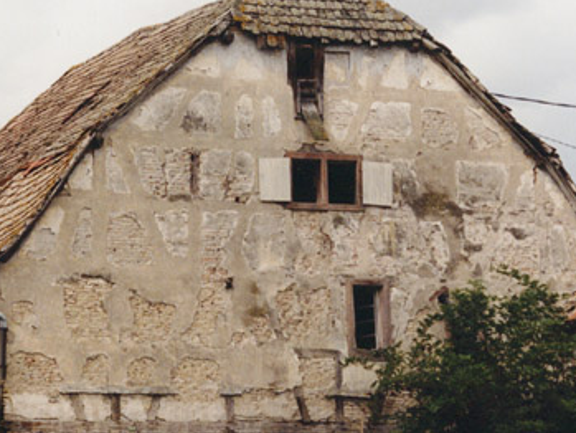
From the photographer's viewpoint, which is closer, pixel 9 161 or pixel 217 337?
pixel 217 337

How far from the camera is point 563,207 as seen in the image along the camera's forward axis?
24.2 meters

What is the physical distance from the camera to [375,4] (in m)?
23.9

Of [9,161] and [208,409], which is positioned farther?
[9,161]

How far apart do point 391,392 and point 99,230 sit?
459 cm

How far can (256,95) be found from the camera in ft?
73.9

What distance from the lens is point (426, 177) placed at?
923 inches

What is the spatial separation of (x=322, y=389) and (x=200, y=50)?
4940 millimetres

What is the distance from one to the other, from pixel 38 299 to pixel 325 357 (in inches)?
162

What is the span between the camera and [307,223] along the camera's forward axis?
889 inches

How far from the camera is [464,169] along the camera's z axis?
77.7 feet

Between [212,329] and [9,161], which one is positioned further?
[9,161]

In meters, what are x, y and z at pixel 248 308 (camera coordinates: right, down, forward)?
(-0.54, 1.24, 21.93)

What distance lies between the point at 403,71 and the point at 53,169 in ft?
17.6

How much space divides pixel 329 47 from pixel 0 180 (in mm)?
5589

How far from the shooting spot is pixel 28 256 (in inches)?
818

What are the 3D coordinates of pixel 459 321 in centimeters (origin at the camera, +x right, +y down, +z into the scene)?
(232, 142, 2220)

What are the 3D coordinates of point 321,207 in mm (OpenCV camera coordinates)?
(459, -128, 22639)

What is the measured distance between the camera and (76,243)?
2109cm

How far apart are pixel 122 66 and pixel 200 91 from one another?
361cm

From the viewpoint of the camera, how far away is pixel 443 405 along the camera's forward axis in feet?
69.8
